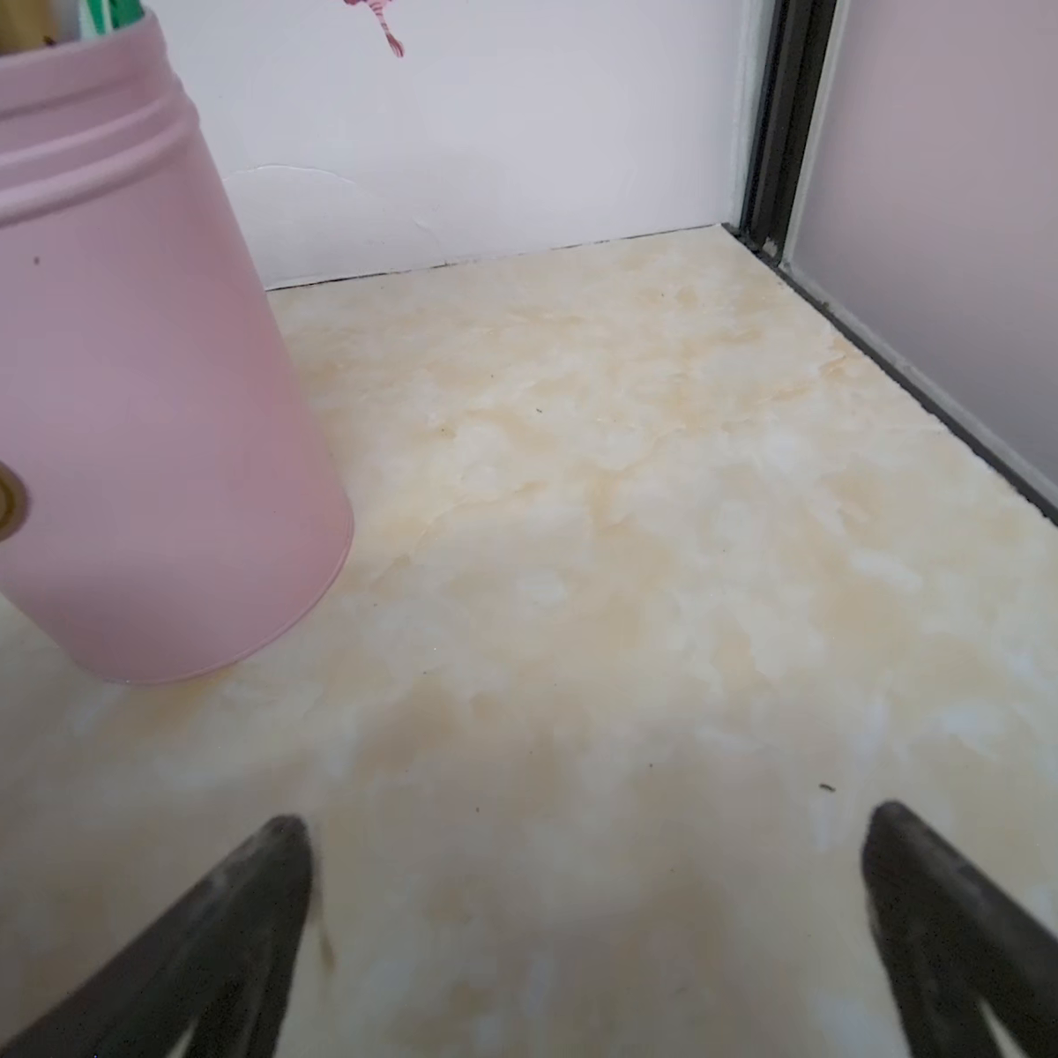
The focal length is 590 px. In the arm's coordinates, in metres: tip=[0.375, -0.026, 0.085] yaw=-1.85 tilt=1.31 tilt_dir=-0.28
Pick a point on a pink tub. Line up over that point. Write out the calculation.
Pink tub: at (25, 346)
Going straight down, the gripper lands at: (588, 965)
Gap right in the image ≈ -0.114 m
Gap up in the image ≈ 0.078 m
Image right, in the arm's axes = (cos(yaw), sin(yaw)) = (cos(-1.85), sin(-1.85)) = (-0.276, -0.961)
Image up, in the arm's axes = (-sin(yaw), cos(yaw)) = (0.961, -0.276)
Move = gap right × image right + gap up × image up = -0.114 × (-0.276, -0.961) + 0.078 × (0.961, -0.276) = (0.106, 0.088) m
Goal = tip + move = (0.375, -0.026) + (0.106, 0.088) = (0.481, 0.062) m
Distance to move = √(0.106² + 0.088²) = 0.138 m
Lined up before moving (within 0.02 m)? 0.138 ≥ 0.02, so no
